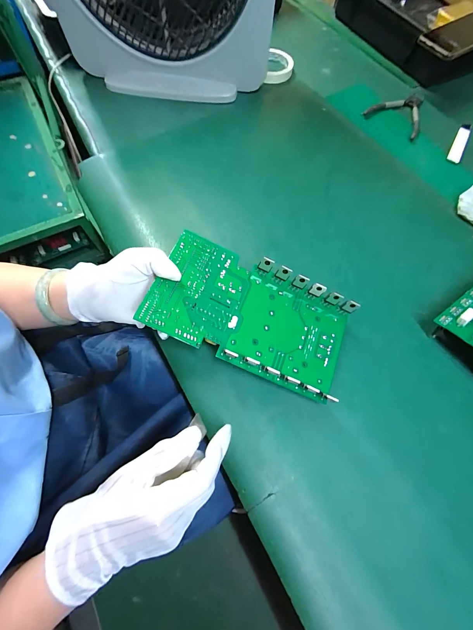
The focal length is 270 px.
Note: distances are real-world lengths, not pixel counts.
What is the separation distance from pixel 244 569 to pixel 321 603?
0.775m

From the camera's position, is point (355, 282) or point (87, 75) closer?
point (355, 282)

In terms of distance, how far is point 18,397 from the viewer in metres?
0.270

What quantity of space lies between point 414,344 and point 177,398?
12.85 inches

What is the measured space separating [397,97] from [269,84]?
263 mm

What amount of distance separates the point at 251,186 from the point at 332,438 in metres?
0.397

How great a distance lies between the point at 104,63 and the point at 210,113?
0.738 feet

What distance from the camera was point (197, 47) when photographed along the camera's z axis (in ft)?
1.585

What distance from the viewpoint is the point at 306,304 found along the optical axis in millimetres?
337

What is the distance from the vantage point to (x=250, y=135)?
492 mm

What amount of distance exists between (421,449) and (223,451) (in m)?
0.220

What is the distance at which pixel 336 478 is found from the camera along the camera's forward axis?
0.287 meters

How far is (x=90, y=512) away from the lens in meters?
0.220

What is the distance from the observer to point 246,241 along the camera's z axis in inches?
17.39

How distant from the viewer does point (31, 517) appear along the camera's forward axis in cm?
25.9

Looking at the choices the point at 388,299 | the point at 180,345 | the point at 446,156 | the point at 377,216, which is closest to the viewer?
the point at 180,345

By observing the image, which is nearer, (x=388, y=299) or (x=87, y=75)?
(x=388, y=299)

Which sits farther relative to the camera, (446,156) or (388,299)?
(446,156)

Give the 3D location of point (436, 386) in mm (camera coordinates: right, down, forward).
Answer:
(245, 88, 329)

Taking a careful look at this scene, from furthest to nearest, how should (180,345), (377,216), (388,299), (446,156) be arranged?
1. (446,156)
2. (377,216)
3. (388,299)
4. (180,345)

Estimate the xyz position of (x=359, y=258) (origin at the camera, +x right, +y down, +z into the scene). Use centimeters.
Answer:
(18.8, -8.7, 40.9)

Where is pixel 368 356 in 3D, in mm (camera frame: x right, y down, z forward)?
(171, 53, 347)

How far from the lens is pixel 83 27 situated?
1.534 feet
